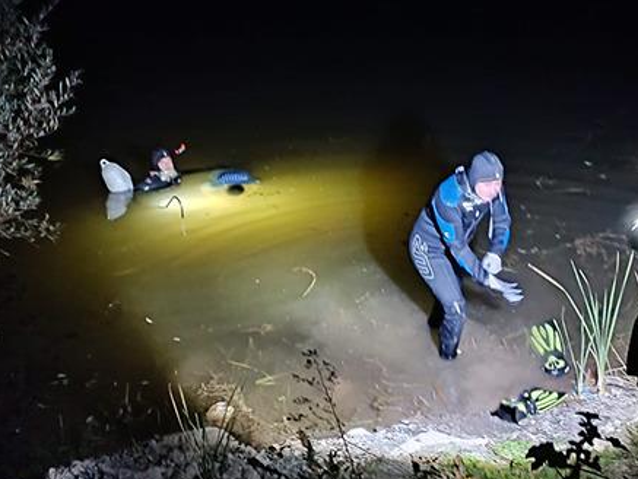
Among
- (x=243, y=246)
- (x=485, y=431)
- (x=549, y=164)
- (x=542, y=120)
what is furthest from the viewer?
(x=542, y=120)

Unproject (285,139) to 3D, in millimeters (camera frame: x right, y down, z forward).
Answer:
(-541, -1624, 12084)

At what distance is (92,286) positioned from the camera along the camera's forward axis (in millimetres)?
7852

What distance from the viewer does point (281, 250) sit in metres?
8.72

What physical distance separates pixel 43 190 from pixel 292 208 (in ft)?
11.0

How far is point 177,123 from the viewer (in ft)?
41.9

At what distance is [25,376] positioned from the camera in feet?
20.5

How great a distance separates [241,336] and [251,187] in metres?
3.50

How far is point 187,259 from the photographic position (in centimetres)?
855

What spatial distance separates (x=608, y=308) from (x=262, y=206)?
16.7ft

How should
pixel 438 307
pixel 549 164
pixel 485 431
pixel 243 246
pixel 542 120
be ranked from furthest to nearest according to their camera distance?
pixel 542 120, pixel 549 164, pixel 243 246, pixel 438 307, pixel 485 431

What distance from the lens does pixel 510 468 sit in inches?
180

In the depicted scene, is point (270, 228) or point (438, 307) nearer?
point (438, 307)

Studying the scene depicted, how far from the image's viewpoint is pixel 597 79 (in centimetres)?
1487

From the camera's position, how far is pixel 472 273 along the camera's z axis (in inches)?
257

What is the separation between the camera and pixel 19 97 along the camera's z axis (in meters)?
6.08

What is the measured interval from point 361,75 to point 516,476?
12.3 metres

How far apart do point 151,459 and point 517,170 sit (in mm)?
7594

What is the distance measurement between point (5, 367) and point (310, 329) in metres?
2.73

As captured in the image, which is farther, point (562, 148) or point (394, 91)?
point (394, 91)

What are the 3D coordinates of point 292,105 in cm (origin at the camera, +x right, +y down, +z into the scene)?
(-48, -248, 1378)

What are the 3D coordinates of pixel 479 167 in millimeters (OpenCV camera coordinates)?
(1308, -588, 6022)
